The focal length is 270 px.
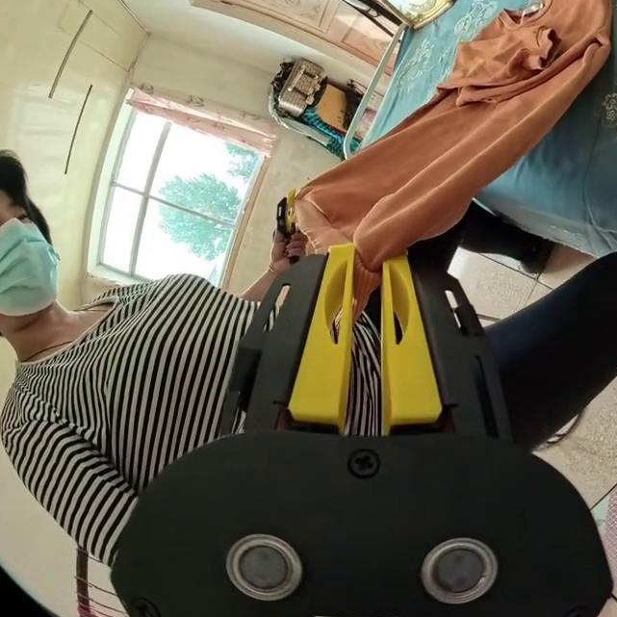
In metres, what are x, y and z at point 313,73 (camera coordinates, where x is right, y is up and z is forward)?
(-0.088, 2.818, 2.496)

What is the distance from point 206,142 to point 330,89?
7.266 ft

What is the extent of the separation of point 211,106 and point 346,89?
2066 millimetres

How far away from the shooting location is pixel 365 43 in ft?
5.94

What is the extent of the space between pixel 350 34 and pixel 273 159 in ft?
7.66

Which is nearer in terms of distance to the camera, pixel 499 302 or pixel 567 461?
pixel 567 461

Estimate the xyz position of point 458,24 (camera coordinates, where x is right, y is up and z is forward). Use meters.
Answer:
(0.647, 1.333, 0.656)

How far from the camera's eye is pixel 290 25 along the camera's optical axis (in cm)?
191.1

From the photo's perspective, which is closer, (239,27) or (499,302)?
(499,302)

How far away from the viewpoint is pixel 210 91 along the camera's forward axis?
3.15 meters

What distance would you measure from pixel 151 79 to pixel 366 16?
361.9 cm

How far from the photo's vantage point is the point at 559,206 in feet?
1.24

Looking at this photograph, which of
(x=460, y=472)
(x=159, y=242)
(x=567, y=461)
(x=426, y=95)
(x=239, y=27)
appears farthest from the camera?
(x=159, y=242)

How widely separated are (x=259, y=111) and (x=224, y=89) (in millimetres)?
661

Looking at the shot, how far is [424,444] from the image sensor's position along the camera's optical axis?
0.168ft

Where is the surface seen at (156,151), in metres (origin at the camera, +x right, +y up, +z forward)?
(-2.729, 2.447, 3.761)

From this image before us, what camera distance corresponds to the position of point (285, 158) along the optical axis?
3.87 metres

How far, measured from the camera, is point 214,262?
491.7cm

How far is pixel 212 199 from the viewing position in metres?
4.30

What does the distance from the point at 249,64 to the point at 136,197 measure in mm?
2978

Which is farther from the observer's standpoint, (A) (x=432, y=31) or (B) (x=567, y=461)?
(A) (x=432, y=31)

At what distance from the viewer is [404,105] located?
1047 mm

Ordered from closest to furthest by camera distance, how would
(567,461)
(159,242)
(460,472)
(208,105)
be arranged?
(460,472) < (567,461) < (208,105) < (159,242)
